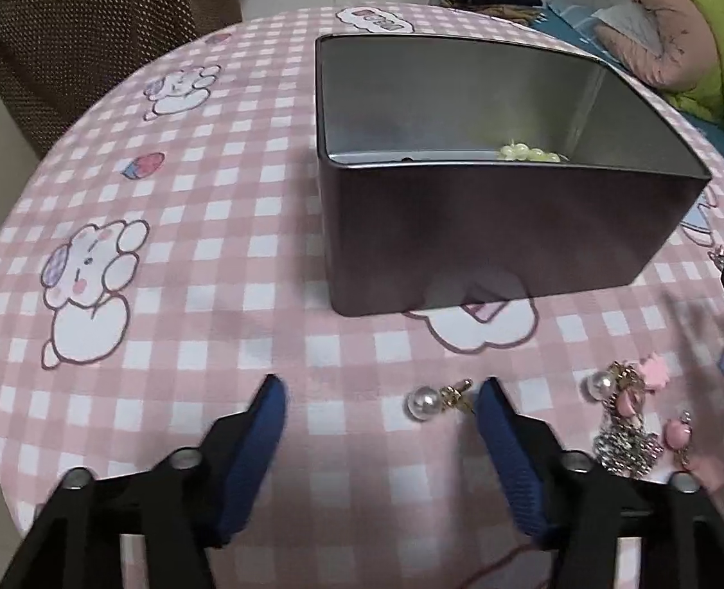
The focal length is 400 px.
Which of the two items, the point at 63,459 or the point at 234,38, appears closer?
the point at 63,459

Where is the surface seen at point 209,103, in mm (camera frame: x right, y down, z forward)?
(-104, -127, 228)

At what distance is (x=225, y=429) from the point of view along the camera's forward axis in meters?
0.09

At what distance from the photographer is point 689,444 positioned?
0.360 ft

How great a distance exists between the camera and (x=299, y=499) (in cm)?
10.8

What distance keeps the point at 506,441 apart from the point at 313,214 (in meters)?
0.12

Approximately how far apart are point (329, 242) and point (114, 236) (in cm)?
12.2

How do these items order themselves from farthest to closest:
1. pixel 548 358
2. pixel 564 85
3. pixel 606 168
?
pixel 564 85 → pixel 548 358 → pixel 606 168

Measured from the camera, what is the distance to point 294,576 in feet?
0.31

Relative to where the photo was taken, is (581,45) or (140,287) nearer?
(140,287)

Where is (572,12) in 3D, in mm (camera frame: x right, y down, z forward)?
(864, -1176, 1157)

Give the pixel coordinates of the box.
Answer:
(484, 184)

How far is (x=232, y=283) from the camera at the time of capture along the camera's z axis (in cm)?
15.0

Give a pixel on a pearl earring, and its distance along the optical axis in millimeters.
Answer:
(436, 400), 124 millimeters

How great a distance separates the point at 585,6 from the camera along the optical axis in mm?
1203

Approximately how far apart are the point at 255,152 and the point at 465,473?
180 millimetres

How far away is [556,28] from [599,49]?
0.606 ft

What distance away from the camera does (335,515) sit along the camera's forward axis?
0.346 ft

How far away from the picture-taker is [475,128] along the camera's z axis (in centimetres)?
18.3
